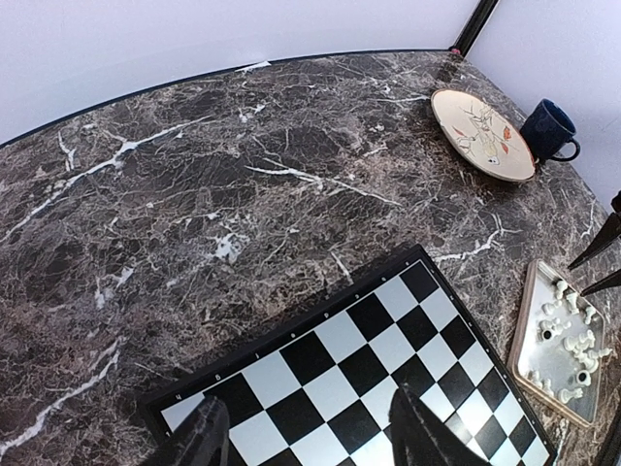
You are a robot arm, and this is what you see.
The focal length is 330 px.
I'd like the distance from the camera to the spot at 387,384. About 23.4 cm.
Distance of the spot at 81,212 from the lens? About 26.5 cm.
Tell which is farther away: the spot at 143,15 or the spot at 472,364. The spot at 143,15.
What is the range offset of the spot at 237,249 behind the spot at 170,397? About 8.6 cm.
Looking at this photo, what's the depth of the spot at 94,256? About 24.8 cm.
